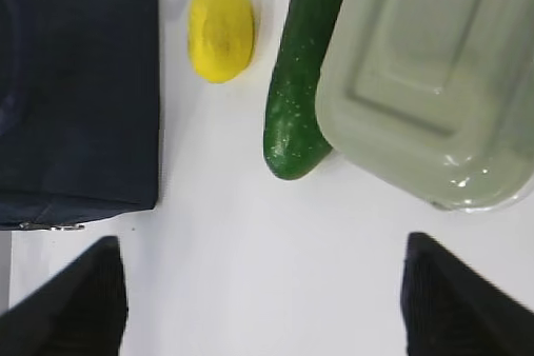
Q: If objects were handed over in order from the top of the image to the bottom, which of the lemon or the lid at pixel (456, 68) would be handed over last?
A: The lid
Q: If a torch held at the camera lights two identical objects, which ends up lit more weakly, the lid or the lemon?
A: The lemon
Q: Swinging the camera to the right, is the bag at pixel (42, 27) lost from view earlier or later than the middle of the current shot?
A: Earlier
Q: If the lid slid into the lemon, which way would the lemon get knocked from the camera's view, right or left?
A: Left
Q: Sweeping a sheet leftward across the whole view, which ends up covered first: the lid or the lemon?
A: The lid
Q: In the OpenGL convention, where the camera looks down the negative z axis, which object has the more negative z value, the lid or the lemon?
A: The lemon
